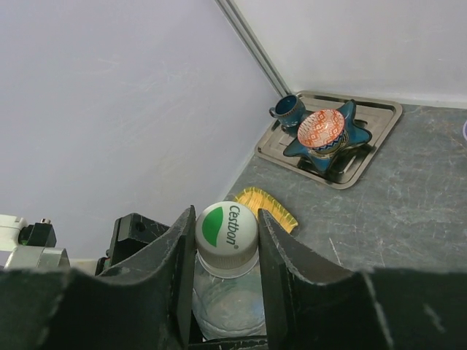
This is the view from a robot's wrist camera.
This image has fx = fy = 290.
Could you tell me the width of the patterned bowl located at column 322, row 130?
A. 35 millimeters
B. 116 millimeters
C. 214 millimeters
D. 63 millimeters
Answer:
B.
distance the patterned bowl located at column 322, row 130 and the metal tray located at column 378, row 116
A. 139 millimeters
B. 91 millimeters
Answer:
A.
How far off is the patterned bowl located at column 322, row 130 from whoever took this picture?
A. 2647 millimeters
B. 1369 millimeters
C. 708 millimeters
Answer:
C.
